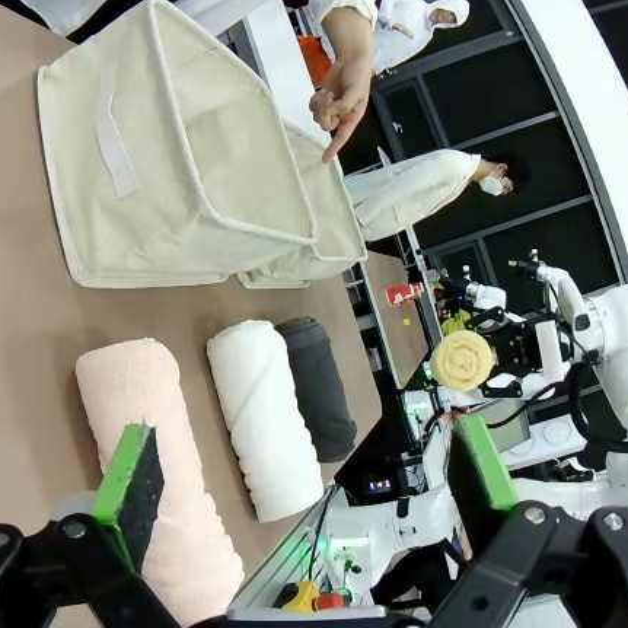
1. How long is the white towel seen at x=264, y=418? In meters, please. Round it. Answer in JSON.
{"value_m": 0.21}
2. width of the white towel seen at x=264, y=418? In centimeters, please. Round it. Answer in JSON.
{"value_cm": 8}
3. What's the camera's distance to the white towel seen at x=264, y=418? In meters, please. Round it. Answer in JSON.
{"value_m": 0.53}
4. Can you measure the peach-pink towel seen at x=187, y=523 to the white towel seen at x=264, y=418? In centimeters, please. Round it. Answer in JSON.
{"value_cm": 20}
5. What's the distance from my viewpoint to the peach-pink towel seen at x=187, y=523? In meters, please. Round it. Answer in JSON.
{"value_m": 0.34}
